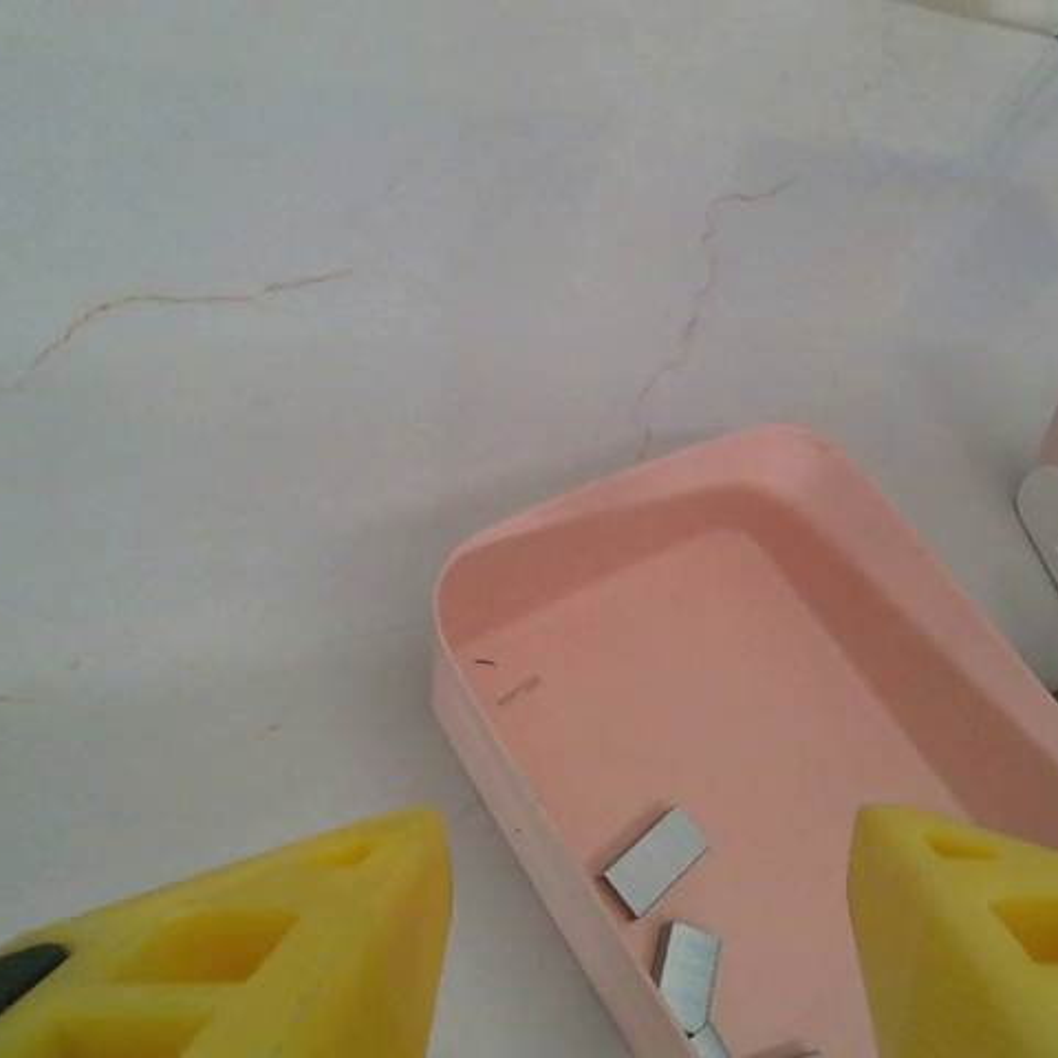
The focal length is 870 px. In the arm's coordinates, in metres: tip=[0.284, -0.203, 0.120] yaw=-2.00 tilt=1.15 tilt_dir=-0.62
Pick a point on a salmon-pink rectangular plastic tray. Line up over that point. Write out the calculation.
Salmon-pink rectangular plastic tray: at (594, 519)
Going straight down, the gripper lands at: (448, 1008)
Offset right in the picture ≈ 0.015 m
Offset up in the picture ≈ 0.104 m
Picture right, in the arm's axes = (cos(yaw), sin(yaw)) = (cos(-2.00), sin(-2.00)) = (-0.416, -0.909)
Picture up, in the arm's axes = (-sin(yaw), cos(yaw)) = (0.909, -0.416)
Move = offset right × picture right + offset up × picture up = 0.015 × (-0.416, -0.909) + 0.104 × (0.909, -0.416) = (0.088, -0.057) m
New position = tip + move = (0.284, -0.203) + (0.088, -0.057) = (0.372, -0.260) m
Distance to move = √(0.088² + (-0.057)²) = 0.105 m
Lined up to begin with (within 0.02 m)? 0.105 ≥ 0.02, so no
